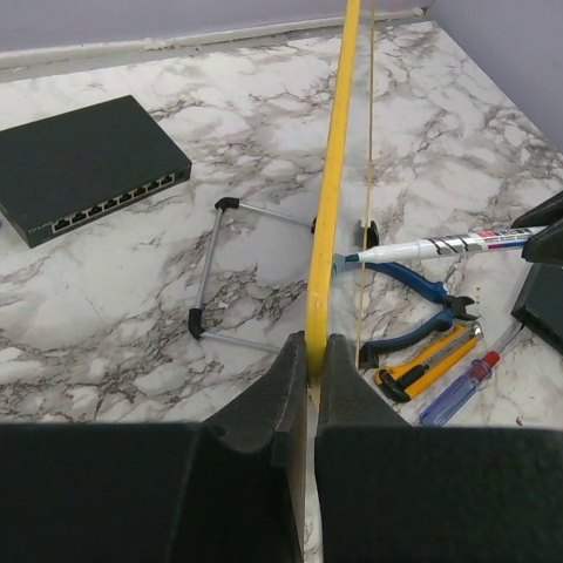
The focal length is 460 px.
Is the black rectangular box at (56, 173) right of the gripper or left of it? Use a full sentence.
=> For alignment with the black rectangular box at (56, 173), the direction of travel is left.
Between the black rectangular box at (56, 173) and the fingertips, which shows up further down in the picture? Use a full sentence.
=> The fingertips are further down in the picture.
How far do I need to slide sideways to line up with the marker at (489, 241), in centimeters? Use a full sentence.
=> To be in line with the marker at (489, 241), the fingertips should slide 7.9 centimeters right.
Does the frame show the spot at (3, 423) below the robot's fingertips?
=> Yes.
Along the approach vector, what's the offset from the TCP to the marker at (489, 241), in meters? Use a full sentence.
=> Depth-wise, along the approach, the marker at (489, 241) lies in front of the fingers by 0.078 meters.
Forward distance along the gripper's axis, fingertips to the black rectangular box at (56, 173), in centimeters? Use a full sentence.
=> The fingertips would draw even with the black rectangular box at (56, 173) after a forward move of 24.6 centimeters.
